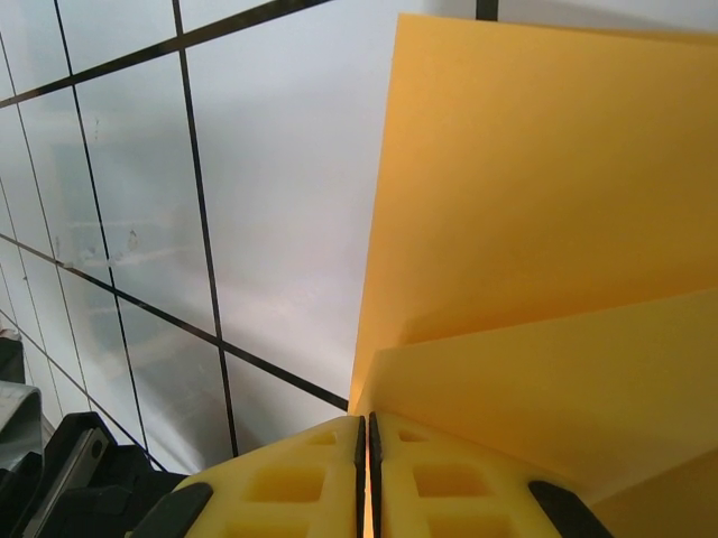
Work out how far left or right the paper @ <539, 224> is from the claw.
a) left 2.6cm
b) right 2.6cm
b
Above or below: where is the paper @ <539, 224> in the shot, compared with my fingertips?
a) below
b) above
b
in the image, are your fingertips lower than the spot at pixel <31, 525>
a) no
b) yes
a
